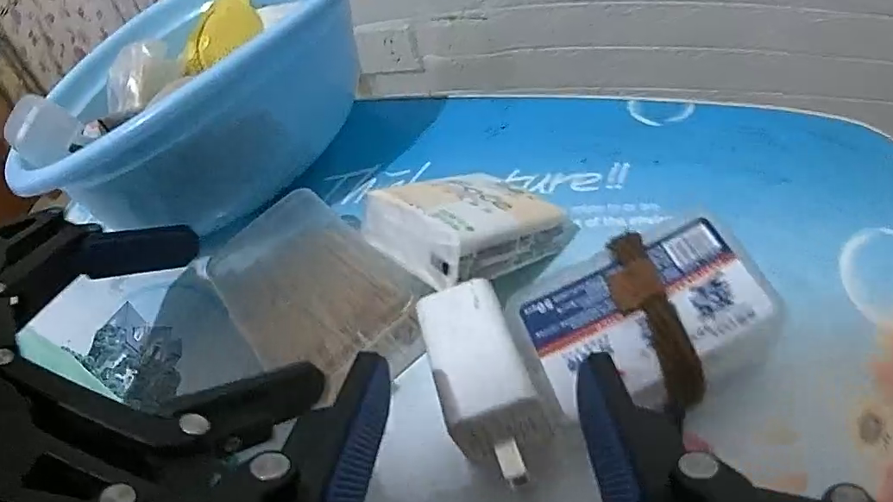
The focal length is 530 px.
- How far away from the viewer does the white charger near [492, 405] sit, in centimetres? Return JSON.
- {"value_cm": 12.7}
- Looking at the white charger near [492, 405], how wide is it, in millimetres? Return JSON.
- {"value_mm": 24}
